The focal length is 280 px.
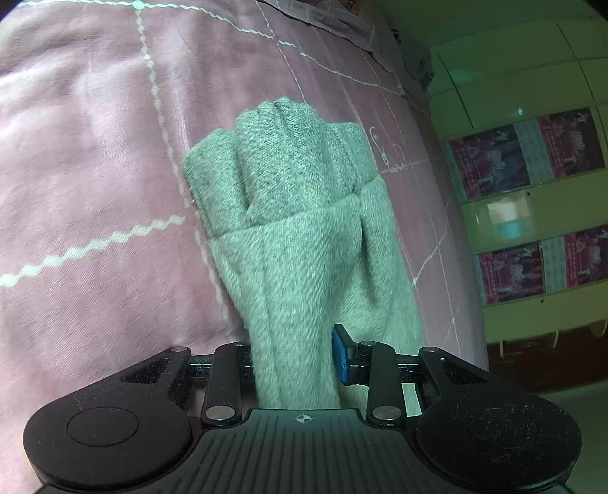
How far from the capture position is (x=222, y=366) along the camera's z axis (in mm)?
84

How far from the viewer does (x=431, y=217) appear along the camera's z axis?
1.326 feet

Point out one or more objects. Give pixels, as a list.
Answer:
- bunched pants [300, 228]

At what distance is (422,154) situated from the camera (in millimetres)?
468

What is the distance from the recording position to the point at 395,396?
68mm

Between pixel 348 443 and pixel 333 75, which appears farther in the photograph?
pixel 333 75

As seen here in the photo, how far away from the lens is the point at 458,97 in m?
1.266

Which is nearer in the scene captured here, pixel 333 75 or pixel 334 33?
pixel 333 75

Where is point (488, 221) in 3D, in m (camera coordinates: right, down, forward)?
(1.126, -0.263, 1.483)

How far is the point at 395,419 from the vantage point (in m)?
0.059

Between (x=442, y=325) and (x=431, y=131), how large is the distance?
2.781ft

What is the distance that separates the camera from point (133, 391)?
61mm

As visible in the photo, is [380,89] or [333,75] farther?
[380,89]

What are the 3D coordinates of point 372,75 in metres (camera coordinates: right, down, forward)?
(0.101, -0.286, 0.352)

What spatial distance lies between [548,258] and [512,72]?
3.847ft

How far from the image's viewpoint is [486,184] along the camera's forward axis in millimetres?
1400

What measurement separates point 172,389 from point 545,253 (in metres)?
2.016

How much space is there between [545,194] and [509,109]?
1.803 ft
